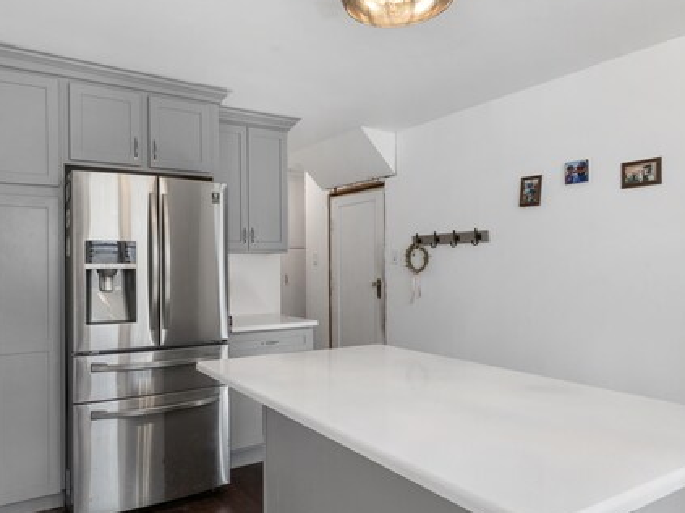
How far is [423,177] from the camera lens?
4.22m

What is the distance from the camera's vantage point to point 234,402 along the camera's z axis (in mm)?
3278

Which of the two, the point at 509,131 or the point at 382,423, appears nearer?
the point at 382,423

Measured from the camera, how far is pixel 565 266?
328cm

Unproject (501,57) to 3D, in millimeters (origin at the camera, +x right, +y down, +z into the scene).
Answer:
(861, -1097, 2944)

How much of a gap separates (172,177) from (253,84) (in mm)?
807

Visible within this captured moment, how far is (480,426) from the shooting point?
1.23m

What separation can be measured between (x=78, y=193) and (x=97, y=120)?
0.54m

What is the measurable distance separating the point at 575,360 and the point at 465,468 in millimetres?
2534

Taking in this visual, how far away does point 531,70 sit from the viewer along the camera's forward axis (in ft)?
10.4

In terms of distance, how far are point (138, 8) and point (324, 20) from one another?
0.84m

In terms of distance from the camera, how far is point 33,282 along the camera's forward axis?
2.50m

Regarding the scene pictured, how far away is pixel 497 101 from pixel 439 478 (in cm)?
323

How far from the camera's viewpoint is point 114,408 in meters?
2.50

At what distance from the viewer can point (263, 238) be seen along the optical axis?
378cm

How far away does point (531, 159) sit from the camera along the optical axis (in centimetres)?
347

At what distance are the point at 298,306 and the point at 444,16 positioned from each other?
13.3ft

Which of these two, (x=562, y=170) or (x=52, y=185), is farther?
(x=562, y=170)

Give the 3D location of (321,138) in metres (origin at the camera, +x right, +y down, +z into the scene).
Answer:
(-0.21, -1.08, 4.70)

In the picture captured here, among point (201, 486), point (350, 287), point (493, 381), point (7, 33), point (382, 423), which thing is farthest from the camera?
point (350, 287)

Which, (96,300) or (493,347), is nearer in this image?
(96,300)

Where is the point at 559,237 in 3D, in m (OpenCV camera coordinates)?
(1.33, -0.12, 3.31)

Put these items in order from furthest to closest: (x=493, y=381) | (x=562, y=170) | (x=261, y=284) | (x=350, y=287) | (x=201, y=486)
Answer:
(x=350, y=287), (x=261, y=284), (x=562, y=170), (x=201, y=486), (x=493, y=381)
